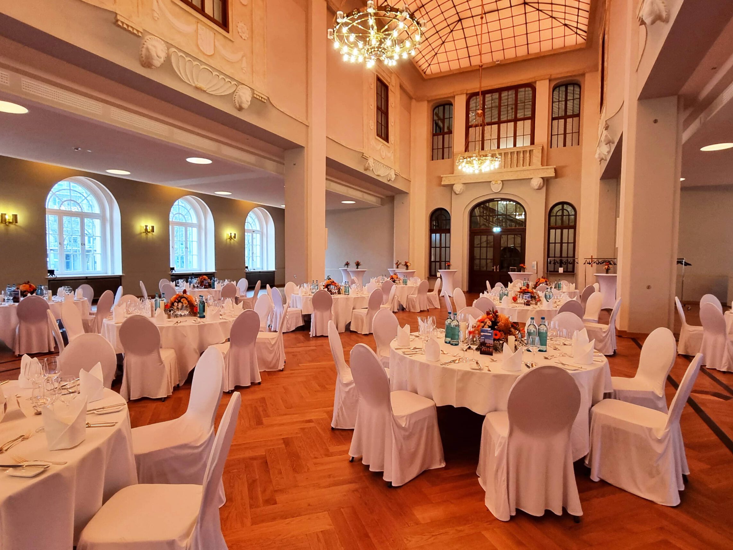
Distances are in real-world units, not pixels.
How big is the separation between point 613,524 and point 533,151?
13740mm

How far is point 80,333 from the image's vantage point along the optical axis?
4846 millimetres

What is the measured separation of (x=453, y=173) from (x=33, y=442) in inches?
602

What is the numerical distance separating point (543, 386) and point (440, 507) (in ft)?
3.35

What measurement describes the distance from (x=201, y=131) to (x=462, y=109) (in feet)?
34.5

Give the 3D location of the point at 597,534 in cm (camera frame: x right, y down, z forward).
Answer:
(131, 147, 231)

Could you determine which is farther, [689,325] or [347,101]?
[347,101]

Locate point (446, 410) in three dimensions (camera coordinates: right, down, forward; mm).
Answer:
(782, 1339, 3972)

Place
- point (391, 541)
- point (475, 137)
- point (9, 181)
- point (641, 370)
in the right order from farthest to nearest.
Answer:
point (475, 137)
point (9, 181)
point (641, 370)
point (391, 541)

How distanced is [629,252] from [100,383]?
7.77 metres

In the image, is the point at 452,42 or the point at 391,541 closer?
the point at 391,541

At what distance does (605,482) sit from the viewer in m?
2.81

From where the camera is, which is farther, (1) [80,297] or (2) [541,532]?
(1) [80,297]

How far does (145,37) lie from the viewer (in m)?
5.45

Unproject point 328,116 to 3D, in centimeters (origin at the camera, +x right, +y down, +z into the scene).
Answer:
(-101, -412, 1036)

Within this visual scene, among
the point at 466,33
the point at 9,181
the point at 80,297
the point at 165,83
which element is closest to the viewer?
the point at 165,83

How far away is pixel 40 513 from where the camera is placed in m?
1.41

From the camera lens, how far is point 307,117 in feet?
30.7

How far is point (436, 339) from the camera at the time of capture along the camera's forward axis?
3.33 m

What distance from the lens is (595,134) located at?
43.0 feet

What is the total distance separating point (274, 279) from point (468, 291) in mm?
8601

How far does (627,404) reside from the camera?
2940mm

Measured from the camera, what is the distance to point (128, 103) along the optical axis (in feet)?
20.8
